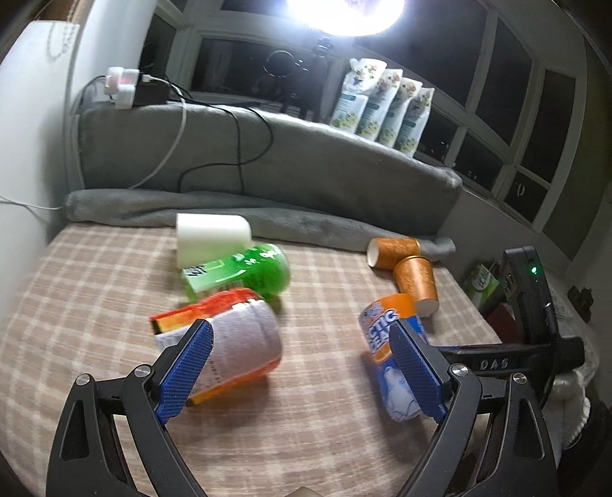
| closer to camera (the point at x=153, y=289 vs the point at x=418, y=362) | the point at x=418, y=362 |
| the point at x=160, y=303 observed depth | 9.3 inches |
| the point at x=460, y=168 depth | 52.9 inches |
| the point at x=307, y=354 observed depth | 9.8 inches |
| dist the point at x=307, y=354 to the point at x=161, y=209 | 12.5 inches |
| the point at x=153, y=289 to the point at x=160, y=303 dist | 1.0 inches |
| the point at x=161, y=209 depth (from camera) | 13.5 inches |
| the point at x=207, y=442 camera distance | 5.4 inches |
